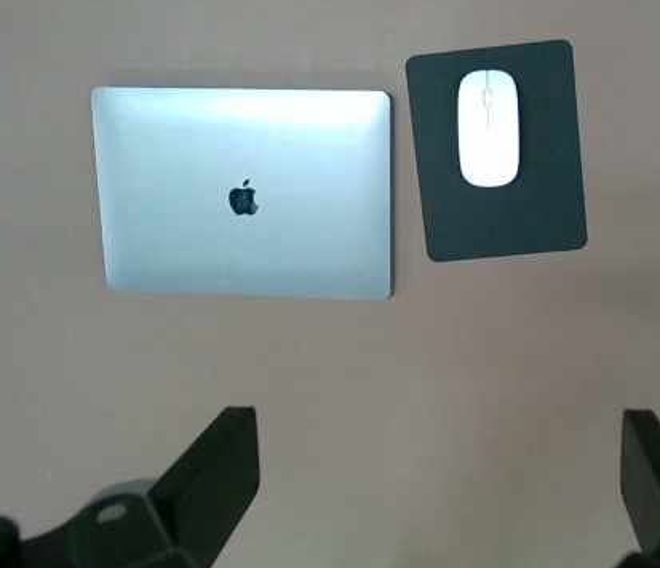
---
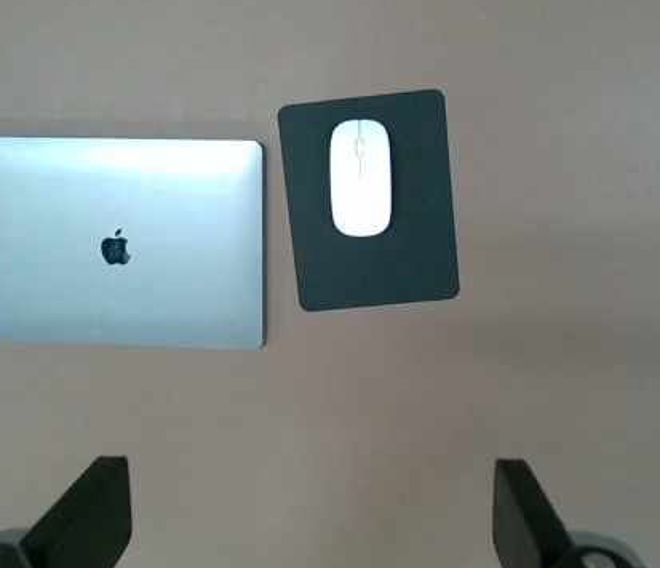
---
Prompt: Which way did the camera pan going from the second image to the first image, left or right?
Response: Left

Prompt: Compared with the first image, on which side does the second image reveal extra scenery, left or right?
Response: Right

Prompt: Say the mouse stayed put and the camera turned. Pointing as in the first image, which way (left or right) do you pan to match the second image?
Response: Right

